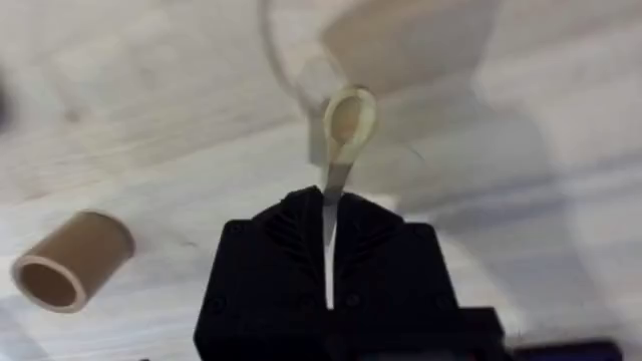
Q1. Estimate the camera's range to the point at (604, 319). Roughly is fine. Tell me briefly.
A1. 295 millimetres from the camera.

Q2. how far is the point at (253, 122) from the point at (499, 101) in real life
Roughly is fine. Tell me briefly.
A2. Roughly 160 millimetres in a straight line.

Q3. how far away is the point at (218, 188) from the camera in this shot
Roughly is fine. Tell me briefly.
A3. The point at (218, 188) sits about 284 millimetres away.

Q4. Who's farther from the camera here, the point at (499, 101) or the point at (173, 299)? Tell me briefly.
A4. That's the point at (173, 299).

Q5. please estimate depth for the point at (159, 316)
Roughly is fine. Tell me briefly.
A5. 363 millimetres from the camera.

